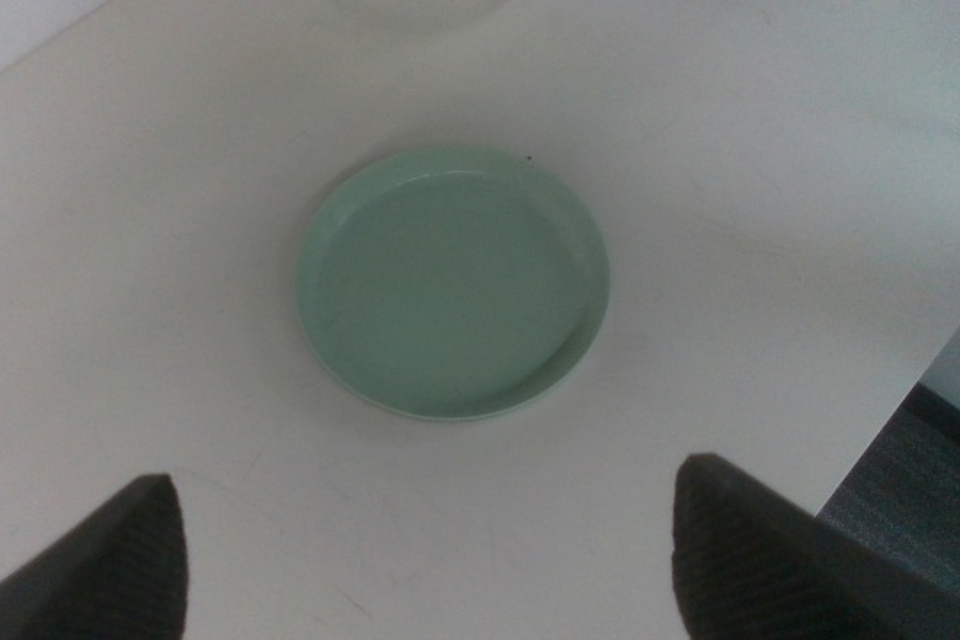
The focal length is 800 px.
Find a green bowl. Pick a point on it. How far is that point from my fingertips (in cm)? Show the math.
Where the fingertips would meet: at (435, 530), depth ≈ 11.9 cm
Green bowl: at (456, 283), depth ≈ 50.6 cm
Ahead = object depth − fingertip depth = 50.6 − 11.9 = 38.7 cm
Right of the fingertips ≈ 2.6 cm
Down from the fingertips ≈ -5.4 cm
Distance = √(ahead² + right² + down²) = √(38.7² + 2.6² + (-5.4)²) = 39.2 cm
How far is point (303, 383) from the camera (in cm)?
48.2
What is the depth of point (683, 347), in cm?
47.6
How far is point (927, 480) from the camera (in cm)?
122.3
